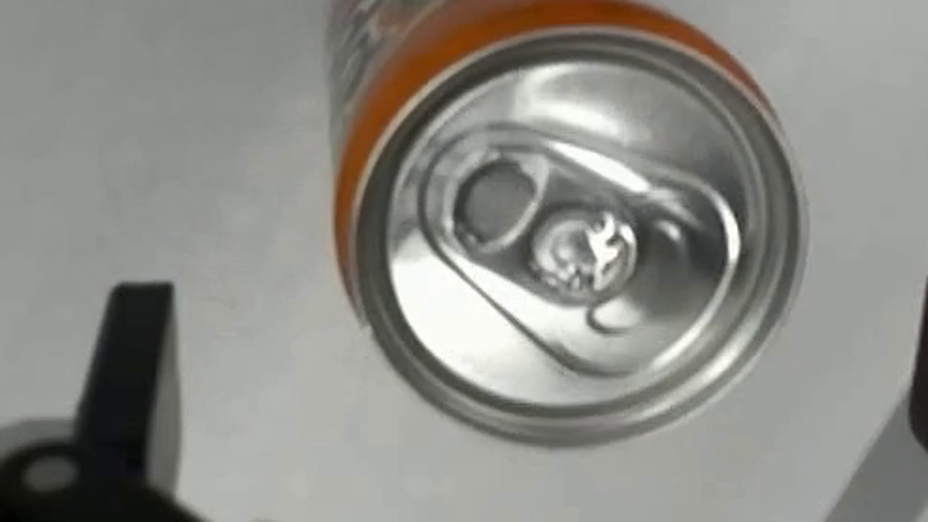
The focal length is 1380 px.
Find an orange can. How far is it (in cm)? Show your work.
Location: (566, 168)
Opposite edges: (336, 184), (794, 170)
Size in pixels = √((794 - 336)² + (184 - 170)²) = 458 px
Real size ≈ 5.4 cm
Distance from the camera = focal length · real size / size in pixels = 1380 · 5.4 / 458 = 16.3 cm
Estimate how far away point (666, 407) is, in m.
0.171
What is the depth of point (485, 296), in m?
0.167
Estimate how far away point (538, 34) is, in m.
0.158
